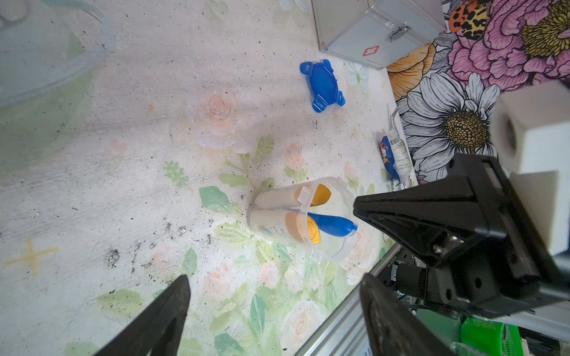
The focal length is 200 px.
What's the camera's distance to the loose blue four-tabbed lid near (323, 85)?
16.8 inches

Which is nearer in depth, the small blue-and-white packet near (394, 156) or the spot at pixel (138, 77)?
The spot at pixel (138, 77)

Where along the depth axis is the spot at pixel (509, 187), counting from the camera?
5.8 inches

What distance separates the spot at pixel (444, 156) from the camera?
25.0 inches

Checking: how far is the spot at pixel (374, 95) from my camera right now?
22.3 inches

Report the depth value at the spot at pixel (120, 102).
9.0 inches

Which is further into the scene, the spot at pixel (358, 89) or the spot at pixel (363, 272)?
The spot at pixel (358, 89)

